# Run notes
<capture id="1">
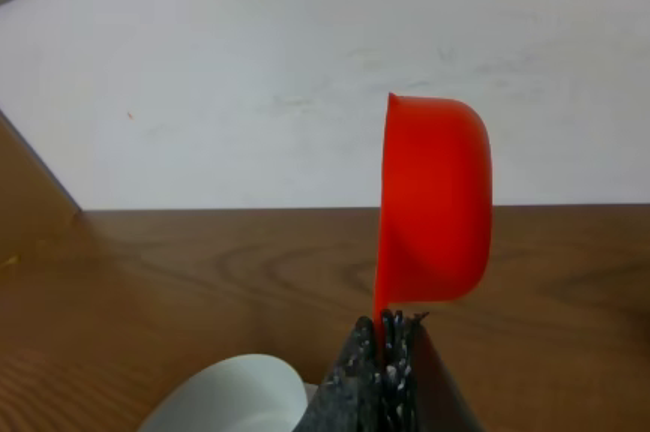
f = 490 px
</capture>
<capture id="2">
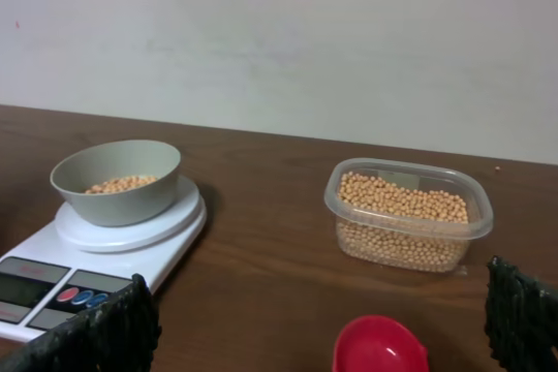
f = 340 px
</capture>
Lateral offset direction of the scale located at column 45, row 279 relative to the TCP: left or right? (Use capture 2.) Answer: Left
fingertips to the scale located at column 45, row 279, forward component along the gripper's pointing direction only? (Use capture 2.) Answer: 15.6 centimeters
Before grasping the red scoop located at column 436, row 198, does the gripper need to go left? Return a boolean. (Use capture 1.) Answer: False
